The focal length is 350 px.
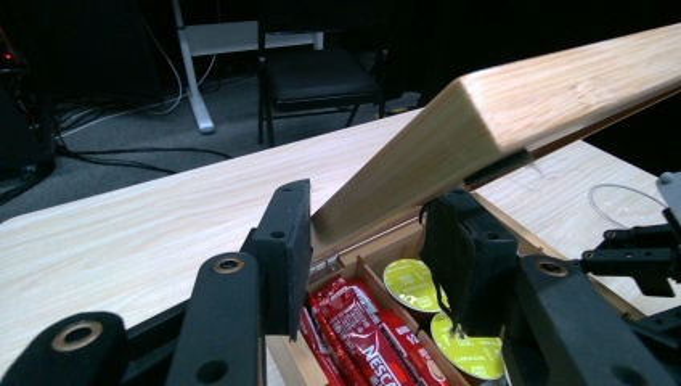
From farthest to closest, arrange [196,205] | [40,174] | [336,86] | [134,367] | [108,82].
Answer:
[108,82]
[40,174]
[336,86]
[196,205]
[134,367]

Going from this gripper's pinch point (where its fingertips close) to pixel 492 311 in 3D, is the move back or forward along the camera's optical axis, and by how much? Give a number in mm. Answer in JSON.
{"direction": "back", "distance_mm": 35}

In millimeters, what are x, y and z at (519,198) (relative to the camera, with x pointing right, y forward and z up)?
(236, 459, -7)

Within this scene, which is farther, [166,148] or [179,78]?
[179,78]

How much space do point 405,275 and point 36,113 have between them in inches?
73.86

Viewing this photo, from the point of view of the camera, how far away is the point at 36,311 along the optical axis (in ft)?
0.981

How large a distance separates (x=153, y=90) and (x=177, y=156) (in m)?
0.362

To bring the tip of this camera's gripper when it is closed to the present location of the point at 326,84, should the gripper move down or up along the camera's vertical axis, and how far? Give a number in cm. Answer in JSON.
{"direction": "up", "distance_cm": 38.3}

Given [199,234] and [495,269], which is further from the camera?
[199,234]

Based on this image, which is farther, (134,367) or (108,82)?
(108,82)

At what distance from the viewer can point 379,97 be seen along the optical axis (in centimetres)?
124.7

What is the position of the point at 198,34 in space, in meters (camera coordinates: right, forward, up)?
(-0.736, 1.793, 0.820)

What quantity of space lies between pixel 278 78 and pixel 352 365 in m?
1.163

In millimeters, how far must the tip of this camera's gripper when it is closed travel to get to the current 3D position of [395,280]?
155

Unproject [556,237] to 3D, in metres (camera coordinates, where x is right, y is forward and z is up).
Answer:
(0.254, 0.407, -0.052)

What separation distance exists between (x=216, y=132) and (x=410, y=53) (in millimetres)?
1052

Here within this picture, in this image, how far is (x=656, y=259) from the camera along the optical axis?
0.221 metres

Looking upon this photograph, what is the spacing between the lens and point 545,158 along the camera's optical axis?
53.8 centimetres

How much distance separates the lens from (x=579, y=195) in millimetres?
472

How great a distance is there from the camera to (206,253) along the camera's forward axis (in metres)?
0.359

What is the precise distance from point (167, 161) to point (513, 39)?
1.475 metres

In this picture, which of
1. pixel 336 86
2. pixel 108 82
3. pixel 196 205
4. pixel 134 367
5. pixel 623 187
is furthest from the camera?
pixel 108 82

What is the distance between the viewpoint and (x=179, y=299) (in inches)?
12.48

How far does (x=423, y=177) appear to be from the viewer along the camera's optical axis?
66mm

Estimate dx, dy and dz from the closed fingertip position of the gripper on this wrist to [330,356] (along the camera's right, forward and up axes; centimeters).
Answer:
(-1.6, 10.7, -9.6)

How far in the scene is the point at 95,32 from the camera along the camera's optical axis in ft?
4.772

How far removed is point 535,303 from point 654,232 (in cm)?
24.3
